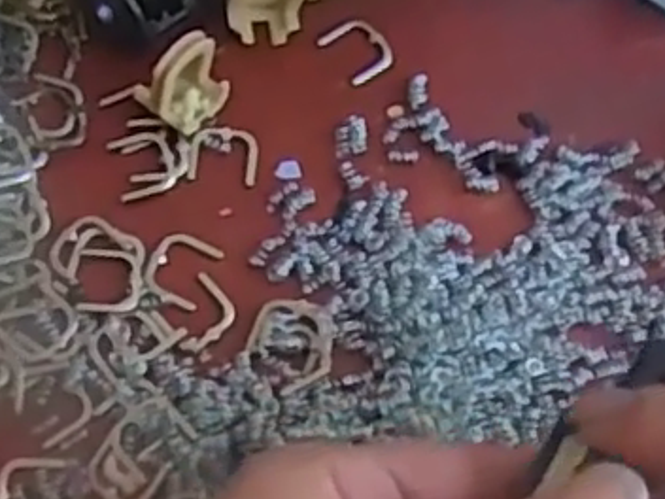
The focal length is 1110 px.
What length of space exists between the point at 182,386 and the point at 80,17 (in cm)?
11.5

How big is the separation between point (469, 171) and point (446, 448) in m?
0.12

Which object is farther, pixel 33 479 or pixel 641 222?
pixel 641 222

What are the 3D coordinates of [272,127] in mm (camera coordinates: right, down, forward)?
(-17, -34, 310)

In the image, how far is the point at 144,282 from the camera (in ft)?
0.95

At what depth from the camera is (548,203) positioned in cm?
30.5

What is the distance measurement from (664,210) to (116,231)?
14.9cm

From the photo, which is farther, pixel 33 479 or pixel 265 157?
pixel 265 157

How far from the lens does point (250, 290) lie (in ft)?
0.96

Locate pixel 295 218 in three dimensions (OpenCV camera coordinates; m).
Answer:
(-0.010, -0.008, 0.299)

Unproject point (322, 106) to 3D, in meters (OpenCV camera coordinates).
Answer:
(-0.003, -0.040, 0.315)

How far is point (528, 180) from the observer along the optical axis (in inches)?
12.14

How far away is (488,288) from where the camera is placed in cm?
29.2

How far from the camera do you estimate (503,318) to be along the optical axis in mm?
289

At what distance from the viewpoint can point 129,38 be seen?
0.32 meters

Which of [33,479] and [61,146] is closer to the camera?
[33,479]

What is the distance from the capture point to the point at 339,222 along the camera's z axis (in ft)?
0.98

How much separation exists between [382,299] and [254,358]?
3.6 cm

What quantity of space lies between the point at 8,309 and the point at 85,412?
3.4 cm

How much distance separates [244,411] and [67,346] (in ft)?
0.16

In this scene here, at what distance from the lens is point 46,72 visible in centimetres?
31.2
